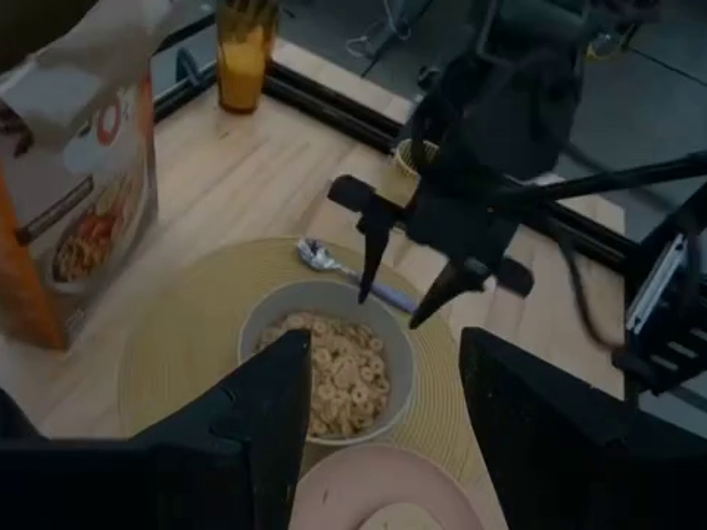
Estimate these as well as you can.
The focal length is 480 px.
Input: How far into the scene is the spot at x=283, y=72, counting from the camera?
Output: 32.4 in or so.
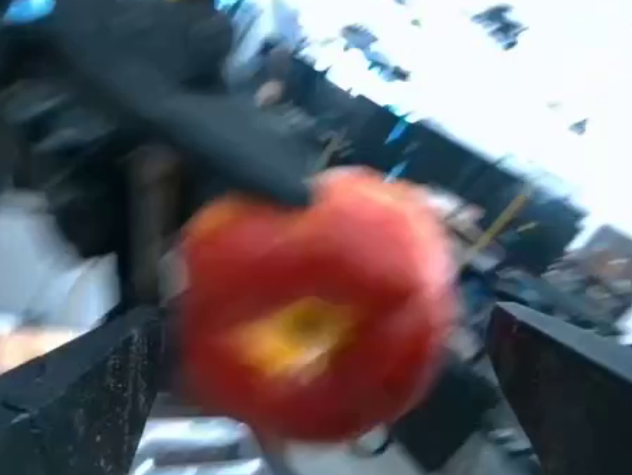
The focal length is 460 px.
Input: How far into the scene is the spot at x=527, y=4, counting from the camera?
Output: 138.2 in or so.
